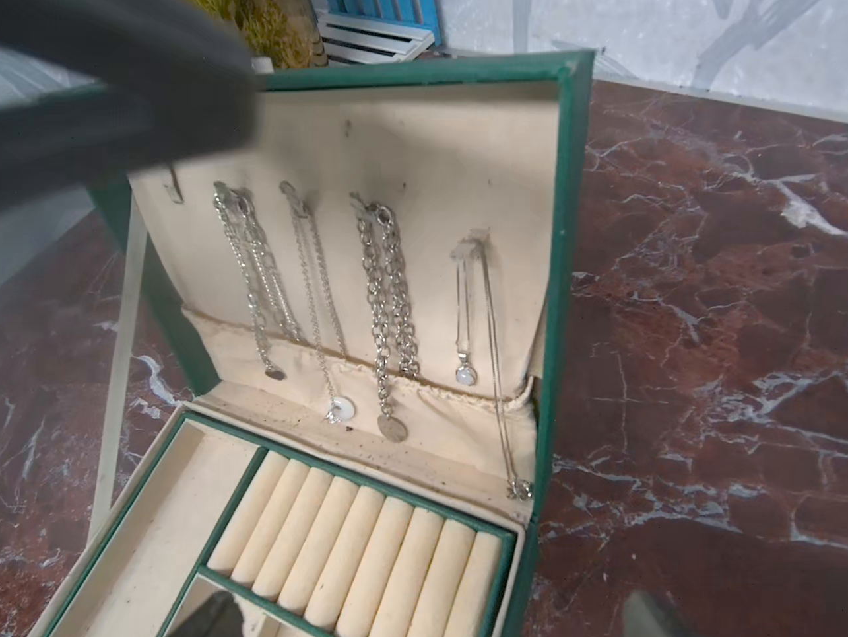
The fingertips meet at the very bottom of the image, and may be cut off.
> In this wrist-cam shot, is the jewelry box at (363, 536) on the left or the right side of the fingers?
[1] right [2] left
[2]
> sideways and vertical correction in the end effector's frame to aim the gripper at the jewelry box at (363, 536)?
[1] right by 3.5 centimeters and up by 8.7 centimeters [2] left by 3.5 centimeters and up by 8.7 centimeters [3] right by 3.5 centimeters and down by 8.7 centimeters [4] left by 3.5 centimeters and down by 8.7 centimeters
[4]
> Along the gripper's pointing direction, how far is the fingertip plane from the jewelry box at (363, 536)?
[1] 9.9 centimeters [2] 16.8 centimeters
[1]
